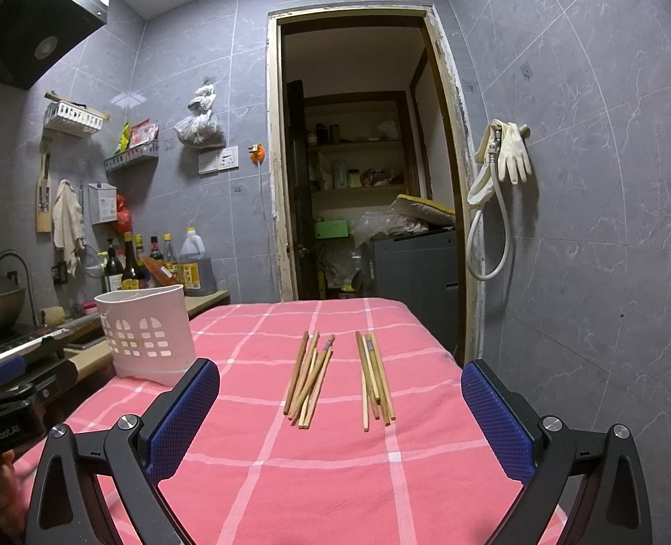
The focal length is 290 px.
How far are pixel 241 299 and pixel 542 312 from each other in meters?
1.065

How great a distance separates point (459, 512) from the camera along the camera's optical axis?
12.2 centimetres

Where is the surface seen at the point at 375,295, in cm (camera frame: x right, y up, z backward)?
(20.5, -11.8, -146.9)

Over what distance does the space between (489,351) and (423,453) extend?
1.039 m

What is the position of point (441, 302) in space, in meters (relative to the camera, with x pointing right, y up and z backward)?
(0.545, -0.151, -1.414)

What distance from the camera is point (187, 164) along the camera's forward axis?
1010 millimetres

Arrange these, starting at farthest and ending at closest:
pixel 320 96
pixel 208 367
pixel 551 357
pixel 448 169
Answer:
pixel 320 96, pixel 448 169, pixel 551 357, pixel 208 367

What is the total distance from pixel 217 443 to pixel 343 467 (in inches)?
4.72

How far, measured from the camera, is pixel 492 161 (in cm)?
80.1

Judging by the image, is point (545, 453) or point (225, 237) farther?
point (225, 237)

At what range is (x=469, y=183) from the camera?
3.206ft

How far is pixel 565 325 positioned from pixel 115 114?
75.67 inches

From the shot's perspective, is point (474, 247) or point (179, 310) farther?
point (474, 247)

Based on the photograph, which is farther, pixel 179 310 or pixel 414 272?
pixel 414 272

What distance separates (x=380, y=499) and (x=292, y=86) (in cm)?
216.8

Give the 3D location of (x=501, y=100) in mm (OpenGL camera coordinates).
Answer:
(596, 624, -780)

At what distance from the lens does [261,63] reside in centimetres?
94.6

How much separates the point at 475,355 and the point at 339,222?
1446mm

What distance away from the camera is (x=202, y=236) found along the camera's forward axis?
104.5 centimetres

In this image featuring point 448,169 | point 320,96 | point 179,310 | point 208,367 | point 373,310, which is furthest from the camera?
point 320,96

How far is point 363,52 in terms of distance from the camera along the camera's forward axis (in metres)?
1.640

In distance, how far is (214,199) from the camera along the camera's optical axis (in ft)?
3.364

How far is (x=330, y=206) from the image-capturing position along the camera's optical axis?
2.319 metres
